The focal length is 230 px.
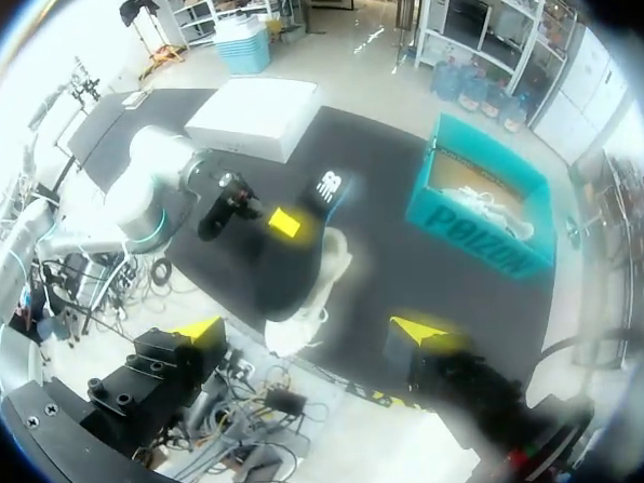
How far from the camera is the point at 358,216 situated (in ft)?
1.832

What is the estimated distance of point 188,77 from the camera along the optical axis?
2260 millimetres

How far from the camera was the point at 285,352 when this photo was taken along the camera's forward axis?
415 millimetres

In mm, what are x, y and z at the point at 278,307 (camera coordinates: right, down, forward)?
(-58, 89, 295)

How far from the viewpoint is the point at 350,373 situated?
0.443 metres

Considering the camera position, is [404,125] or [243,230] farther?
[404,125]

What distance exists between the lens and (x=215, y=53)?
97.21 inches

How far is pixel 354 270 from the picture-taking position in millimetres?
517

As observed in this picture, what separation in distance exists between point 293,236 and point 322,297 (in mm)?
167

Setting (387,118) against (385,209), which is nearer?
(385,209)

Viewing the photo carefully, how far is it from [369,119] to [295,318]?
25.18 inches

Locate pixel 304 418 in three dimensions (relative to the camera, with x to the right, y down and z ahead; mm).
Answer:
(-77, 914, 914)

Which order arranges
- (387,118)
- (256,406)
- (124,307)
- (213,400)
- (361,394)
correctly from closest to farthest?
(213,400), (256,406), (361,394), (124,307), (387,118)

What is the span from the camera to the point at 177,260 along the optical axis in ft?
1.793

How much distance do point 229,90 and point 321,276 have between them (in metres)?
0.720

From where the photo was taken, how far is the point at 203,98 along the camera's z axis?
78.9 centimetres

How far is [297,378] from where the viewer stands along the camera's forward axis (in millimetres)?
999

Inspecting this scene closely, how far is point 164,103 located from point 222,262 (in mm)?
1026

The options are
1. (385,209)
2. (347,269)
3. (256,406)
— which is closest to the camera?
(347,269)

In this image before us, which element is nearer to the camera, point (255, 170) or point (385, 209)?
point (385, 209)

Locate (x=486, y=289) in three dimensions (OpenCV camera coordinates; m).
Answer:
(0.436, 0.126, 0.478)

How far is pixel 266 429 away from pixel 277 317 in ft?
3.368

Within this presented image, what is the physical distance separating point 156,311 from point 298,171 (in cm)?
143.7
